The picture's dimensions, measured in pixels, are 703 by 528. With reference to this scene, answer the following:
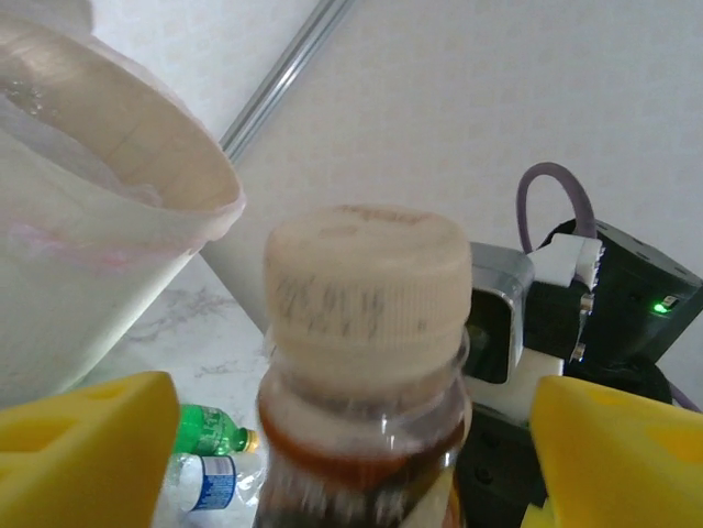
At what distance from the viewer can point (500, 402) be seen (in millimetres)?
157

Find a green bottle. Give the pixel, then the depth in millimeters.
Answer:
(210,432), 505 millimeters

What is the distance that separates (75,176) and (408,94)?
0.593 meters

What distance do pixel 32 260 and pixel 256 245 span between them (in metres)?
0.590

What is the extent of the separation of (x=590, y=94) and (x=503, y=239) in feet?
0.781

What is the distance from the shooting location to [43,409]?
7.4cm

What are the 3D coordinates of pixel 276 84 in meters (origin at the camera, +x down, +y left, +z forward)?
(-0.339, 0.141, 0.817)

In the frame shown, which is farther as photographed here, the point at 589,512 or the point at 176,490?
the point at 176,490

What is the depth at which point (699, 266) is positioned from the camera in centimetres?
54.8

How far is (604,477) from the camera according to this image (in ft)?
0.225

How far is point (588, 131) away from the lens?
0.614m

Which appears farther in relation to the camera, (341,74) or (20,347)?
(341,74)

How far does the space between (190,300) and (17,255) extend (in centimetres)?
45.9

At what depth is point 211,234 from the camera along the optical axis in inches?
14.50

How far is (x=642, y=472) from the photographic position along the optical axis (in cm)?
6.0

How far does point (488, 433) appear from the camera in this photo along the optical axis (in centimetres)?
15.1

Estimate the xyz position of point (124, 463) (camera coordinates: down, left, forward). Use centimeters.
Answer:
(3.6, 4.0, 7.6)

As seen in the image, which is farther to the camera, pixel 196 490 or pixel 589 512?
pixel 196 490
